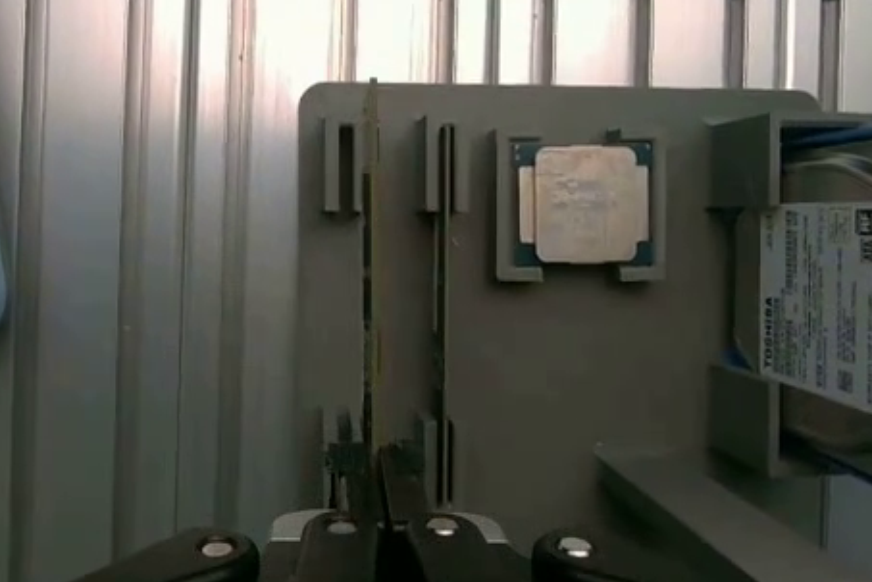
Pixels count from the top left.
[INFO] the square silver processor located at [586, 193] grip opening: 4.8 centimeters.
